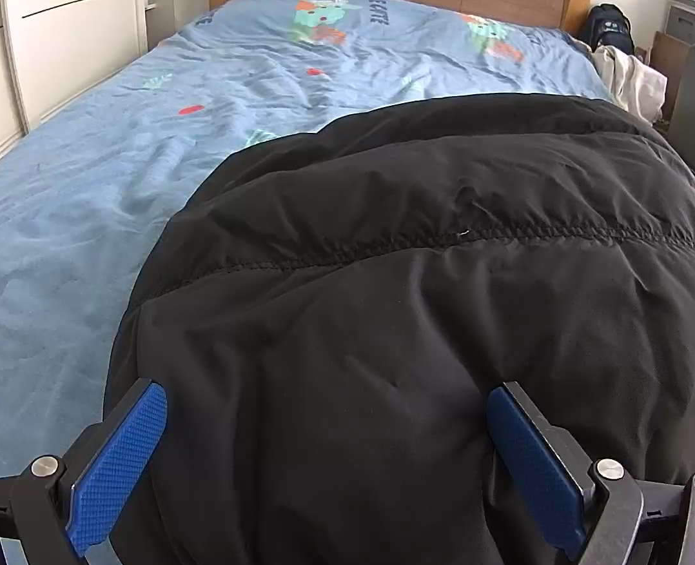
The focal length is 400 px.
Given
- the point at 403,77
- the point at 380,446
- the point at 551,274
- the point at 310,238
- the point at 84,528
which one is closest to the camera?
the point at 84,528

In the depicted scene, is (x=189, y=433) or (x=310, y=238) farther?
(x=310, y=238)

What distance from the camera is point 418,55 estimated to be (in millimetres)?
892

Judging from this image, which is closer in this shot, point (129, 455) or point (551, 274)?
point (129, 455)

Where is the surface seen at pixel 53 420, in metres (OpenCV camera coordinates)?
(-0.186, 0.091, 0.191)

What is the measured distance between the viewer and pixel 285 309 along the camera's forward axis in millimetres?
138

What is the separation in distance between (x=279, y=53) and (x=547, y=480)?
38.37 inches

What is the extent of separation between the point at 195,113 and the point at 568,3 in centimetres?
157.2

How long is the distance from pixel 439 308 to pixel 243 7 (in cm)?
135.5

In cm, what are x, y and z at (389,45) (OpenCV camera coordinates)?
(12.4, -64.8, 94.5)

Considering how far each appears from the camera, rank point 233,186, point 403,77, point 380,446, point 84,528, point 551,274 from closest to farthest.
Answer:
point 84,528 < point 380,446 < point 551,274 < point 233,186 < point 403,77

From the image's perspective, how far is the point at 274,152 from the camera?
0.260 m

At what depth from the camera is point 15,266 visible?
0.913 ft

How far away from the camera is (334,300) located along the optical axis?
0.444 feet

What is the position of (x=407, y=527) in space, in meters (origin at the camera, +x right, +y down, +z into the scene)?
(0.017, 0.065, 0.090)

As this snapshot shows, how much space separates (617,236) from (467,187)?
7.1 centimetres

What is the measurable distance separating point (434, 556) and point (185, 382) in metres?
0.094

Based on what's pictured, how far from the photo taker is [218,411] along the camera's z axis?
115 millimetres

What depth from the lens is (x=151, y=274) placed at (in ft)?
0.621

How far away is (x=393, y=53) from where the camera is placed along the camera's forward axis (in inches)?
35.09

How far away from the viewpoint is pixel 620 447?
9.5 centimetres

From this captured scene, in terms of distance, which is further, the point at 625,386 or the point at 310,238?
the point at 310,238

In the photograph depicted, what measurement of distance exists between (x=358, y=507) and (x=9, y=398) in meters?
0.261
